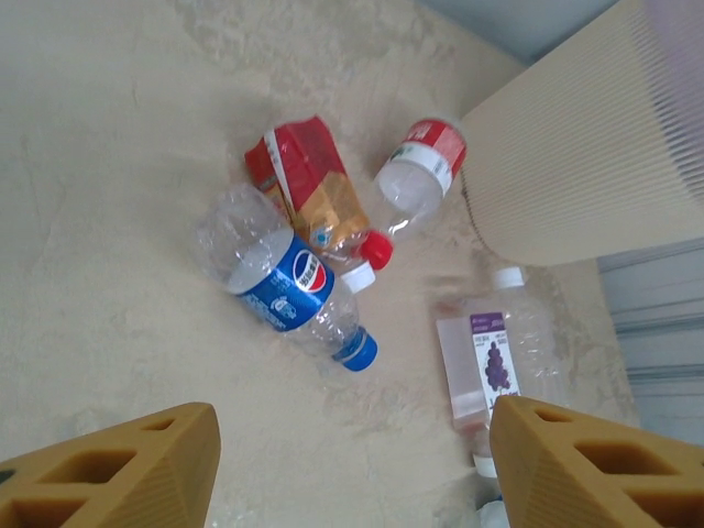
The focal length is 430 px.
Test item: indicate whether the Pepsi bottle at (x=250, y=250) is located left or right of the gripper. left
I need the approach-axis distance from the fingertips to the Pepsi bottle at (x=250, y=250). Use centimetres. 15.4
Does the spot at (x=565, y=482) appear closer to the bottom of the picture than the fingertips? yes
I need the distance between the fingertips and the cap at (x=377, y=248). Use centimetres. 25.1
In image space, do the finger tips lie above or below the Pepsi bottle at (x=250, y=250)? below
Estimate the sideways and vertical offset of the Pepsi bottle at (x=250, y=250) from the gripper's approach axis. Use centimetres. 5.8 left / 3.0 down
